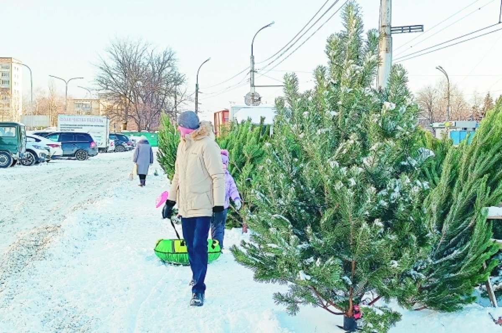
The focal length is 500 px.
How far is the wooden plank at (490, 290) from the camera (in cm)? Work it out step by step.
Edges: (487, 278), (497, 307)
Actual size ≈ 25.5 cm
Size in the image = √((497 − 487)² + (307 − 278)²) = 31 px
Depth = focal length × actual size ÷ size in the image = 500 × 25.5 ÷ 31 = 411.3 cm
